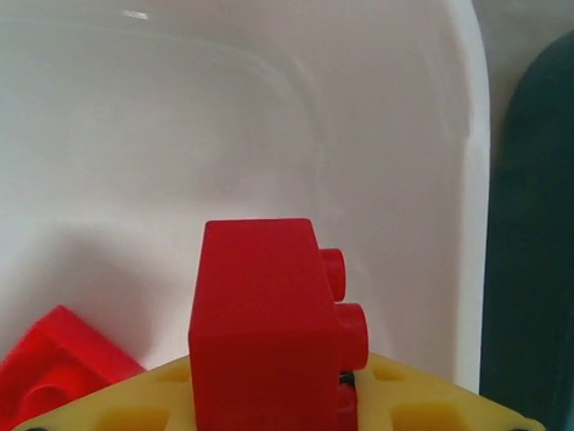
Operator: Give me the depth of the dark teal tub at 552,203. Reply in plain English.
Robot: In camera coordinates, the dark teal tub at 552,203 has a depth of 0.12 meters.
Operator: For the red lego at 258,325 and the spot at 551,257, whose distance to the camera is larger? Reply in plain English.
Robot: Depth comparison of the red lego at 258,325 and the spot at 551,257: the farther is the spot at 551,257.
Operator: Of the two, the spot at 297,183 and the spot at 273,413, which one is farther back? Reply in plain English.
Robot: Comparing the spot at 273,413 and the spot at 297,183, the more distant object is the spot at 297,183.
Operator: Which is the far one, the spot at 536,104 or the spot at 558,189? Reply in plain English.
Robot: Between the spot at 536,104 and the spot at 558,189, the one lying at greater depth is the spot at 536,104.
